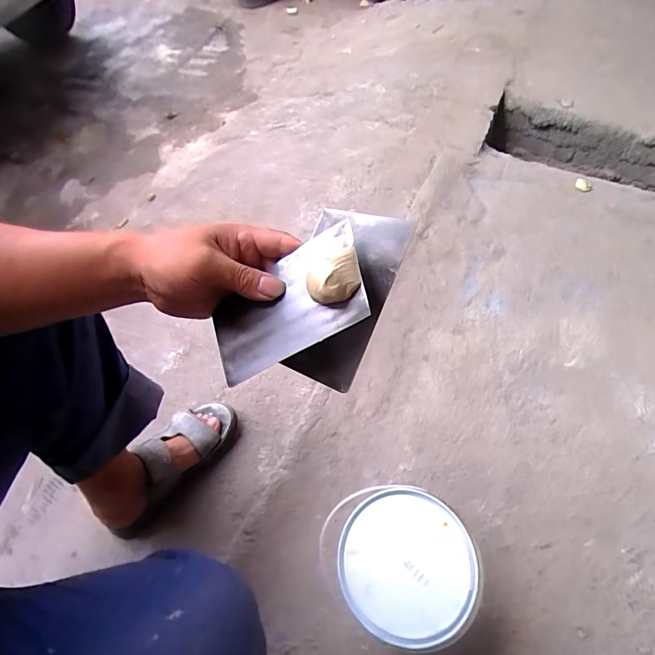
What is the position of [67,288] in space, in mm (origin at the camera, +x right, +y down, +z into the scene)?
(-200, -30, 309)

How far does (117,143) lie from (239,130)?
50.4 centimetres

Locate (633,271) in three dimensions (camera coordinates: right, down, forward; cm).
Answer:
(64.8, -11.9, 85.3)

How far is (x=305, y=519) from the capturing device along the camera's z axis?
636 mm

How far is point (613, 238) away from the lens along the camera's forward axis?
0.908 meters

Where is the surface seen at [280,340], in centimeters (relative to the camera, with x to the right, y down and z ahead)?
(-3.5, 1.0, 30.1)

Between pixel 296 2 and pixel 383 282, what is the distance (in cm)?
221.6

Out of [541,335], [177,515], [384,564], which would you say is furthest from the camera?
[541,335]

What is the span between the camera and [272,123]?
1.463 meters

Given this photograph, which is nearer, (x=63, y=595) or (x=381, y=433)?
(x=63, y=595)

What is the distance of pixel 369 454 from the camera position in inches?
27.28

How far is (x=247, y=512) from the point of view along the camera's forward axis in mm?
639

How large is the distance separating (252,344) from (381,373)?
0.478 meters

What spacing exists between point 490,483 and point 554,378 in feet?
0.778

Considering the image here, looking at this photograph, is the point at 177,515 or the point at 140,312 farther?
the point at 140,312

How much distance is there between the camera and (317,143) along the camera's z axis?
126.2 centimetres

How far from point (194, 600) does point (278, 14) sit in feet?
7.525

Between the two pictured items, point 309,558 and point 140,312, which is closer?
point 309,558

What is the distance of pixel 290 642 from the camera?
565 millimetres

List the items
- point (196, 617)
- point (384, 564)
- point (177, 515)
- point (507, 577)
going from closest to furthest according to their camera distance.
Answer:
point (196, 617) → point (384, 564) → point (507, 577) → point (177, 515)

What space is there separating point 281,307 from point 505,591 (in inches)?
21.66

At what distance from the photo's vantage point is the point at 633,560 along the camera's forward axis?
578 mm

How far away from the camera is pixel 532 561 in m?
0.586
